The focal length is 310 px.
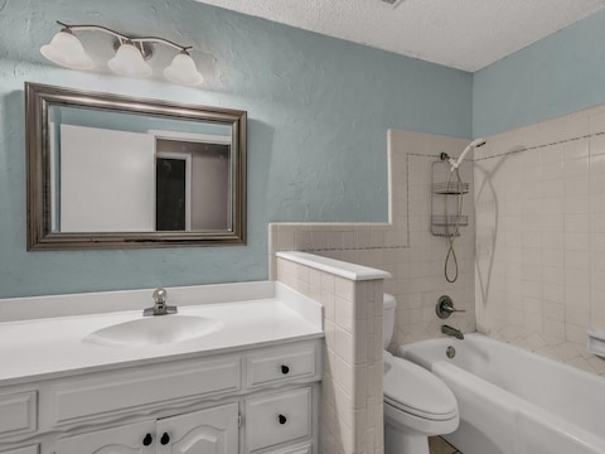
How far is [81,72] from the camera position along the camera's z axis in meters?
1.27

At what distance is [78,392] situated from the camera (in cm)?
85

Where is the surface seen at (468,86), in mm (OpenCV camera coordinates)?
(1173, -1013, 2338)

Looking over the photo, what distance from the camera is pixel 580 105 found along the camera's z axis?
182 centimetres

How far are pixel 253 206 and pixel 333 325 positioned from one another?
2.52 feet

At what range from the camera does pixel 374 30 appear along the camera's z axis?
5.95 feet

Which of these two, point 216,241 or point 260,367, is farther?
point 216,241

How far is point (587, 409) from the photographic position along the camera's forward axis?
170 cm

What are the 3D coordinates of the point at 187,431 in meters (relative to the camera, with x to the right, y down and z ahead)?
(-0.40, 0.70, 1.01)

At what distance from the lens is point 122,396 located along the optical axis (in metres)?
0.91

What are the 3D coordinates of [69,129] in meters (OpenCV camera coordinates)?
(-1.02, -0.43, 1.25)

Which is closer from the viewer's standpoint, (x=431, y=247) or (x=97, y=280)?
(x=97, y=280)

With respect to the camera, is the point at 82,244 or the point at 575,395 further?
the point at 575,395

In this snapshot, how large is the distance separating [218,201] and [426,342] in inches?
64.5

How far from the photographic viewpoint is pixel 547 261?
197cm

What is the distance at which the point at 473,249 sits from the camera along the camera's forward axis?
2.36 meters

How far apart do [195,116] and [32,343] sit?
1150 millimetres

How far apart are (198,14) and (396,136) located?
1332mm

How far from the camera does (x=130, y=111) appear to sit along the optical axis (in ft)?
4.41

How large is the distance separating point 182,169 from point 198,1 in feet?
2.76

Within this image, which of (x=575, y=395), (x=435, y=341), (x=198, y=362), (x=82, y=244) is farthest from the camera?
(x=435, y=341)

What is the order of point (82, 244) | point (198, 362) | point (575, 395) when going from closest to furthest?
1. point (198, 362)
2. point (82, 244)
3. point (575, 395)

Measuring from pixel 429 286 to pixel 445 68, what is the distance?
4.95ft
